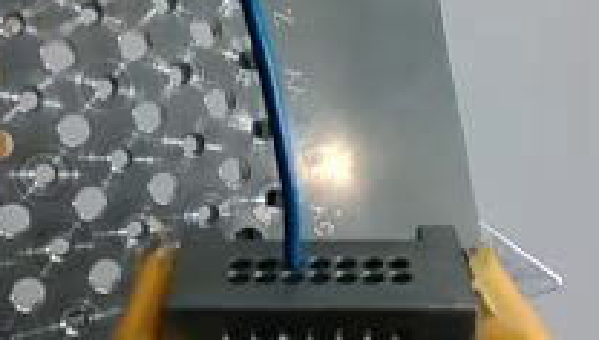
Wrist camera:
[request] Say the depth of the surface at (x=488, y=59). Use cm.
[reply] I'd say 93 cm.
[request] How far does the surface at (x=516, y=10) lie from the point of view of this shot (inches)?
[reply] 37 in from the camera.
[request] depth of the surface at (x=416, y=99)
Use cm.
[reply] Somewhere near 26 cm.
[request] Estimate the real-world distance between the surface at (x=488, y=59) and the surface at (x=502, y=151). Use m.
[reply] I'd say 0.10 m.
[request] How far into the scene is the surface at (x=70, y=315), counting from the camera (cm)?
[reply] About 23 cm from the camera.
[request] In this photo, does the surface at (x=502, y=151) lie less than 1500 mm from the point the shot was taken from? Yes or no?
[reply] yes
